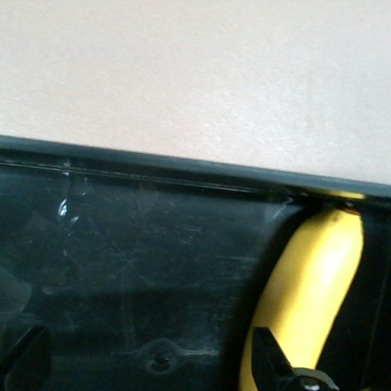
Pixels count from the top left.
Q1. Give the two-axis move, ignoring depth, that centers the gripper on the banana at (314, 279). (Unit: centimeters)
A1. 8.8 centimetres right, then 2.6 centimetres up.

Q2. In gripper-forward terms, how far away is the banana at (314, 279) from the tips? (Unit: centimeters)
A2. 2.5 centimetres.

